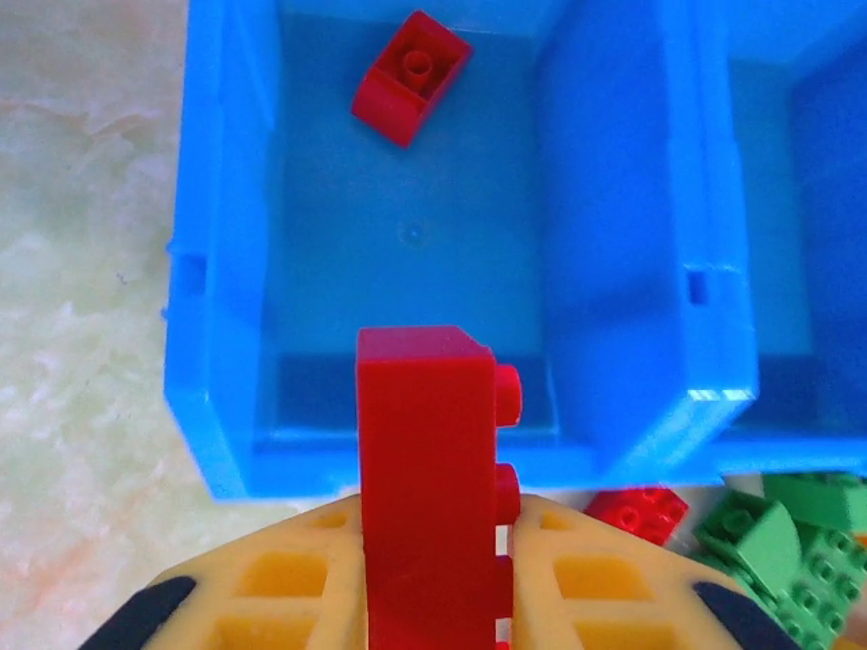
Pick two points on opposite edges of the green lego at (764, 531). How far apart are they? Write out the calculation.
Physical span: about 3.4 cm
Opposite edges: (735, 565), (784, 509)
Apparent span = sqrt((784 - 735)^2 + (565 - 509)^2) = 74 px
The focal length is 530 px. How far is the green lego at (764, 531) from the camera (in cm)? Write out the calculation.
Distance from the camera = focal length * physical span / apparent span = 530 * 3.4 / 74 = 24.4 cm
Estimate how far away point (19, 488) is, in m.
0.220
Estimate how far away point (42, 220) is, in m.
0.235
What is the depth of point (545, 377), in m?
0.254
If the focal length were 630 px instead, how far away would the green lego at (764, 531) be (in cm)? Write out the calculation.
Distance from the camera = focal length * physical span / apparent span = 630 * 3.4 / 74 = 28.9 cm
